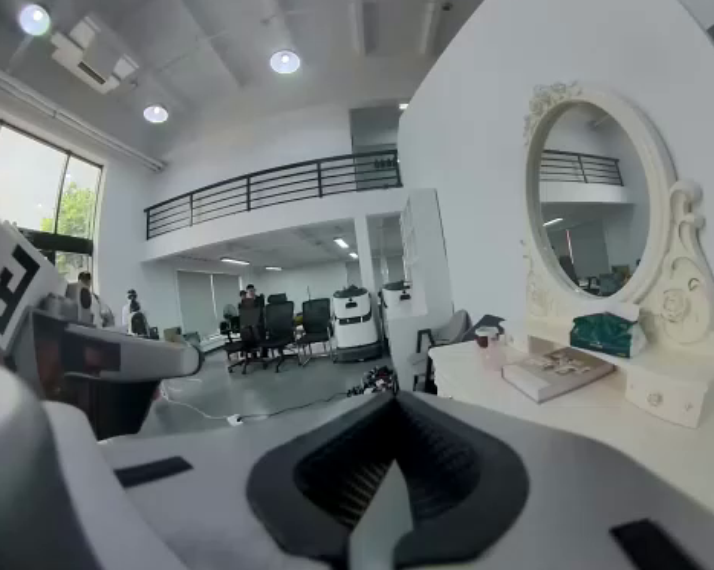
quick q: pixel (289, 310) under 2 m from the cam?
No.
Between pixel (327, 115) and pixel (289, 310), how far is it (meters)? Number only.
4.117
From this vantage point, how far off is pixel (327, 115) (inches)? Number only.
171.2
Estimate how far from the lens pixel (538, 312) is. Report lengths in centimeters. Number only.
67.6
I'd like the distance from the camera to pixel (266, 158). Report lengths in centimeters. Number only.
444.1
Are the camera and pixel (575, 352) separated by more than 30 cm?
Yes.
